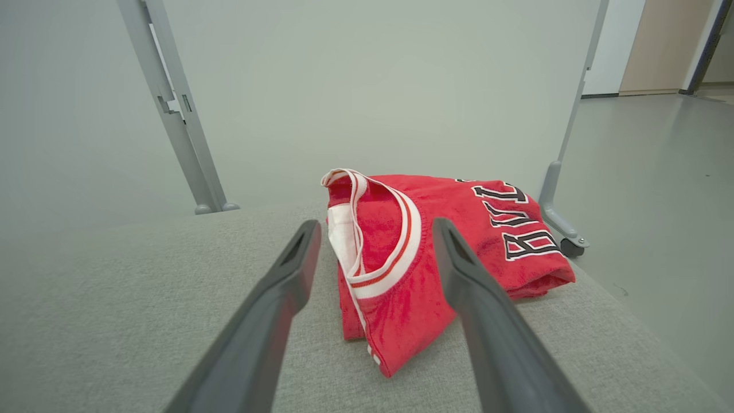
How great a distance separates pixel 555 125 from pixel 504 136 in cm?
15.0

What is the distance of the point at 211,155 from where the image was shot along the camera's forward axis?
0.651m

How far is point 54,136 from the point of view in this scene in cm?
57.5

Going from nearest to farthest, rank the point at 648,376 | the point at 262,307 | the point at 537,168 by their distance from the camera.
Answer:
the point at 262,307, the point at 648,376, the point at 537,168

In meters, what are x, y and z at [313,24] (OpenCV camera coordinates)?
(-0.110, -0.360, 0.557)

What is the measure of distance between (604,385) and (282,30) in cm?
68.4

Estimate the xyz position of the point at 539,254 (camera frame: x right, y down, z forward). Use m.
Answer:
(0.150, 0.043, 0.247)

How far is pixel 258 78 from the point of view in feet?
1.928

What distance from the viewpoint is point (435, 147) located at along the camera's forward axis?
73.2cm

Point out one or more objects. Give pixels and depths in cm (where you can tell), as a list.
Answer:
- caster [567, 243]
- garment [389, 298]: 20.7 cm

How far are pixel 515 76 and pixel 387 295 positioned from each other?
69.1 centimetres

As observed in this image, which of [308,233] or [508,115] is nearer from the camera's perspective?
[308,233]

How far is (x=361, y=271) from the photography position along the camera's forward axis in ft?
0.708

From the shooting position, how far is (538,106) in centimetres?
72.3

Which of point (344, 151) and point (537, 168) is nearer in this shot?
point (344, 151)

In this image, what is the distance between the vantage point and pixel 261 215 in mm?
410

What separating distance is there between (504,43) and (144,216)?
37.82 inches

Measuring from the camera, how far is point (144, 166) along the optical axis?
64.2 cm
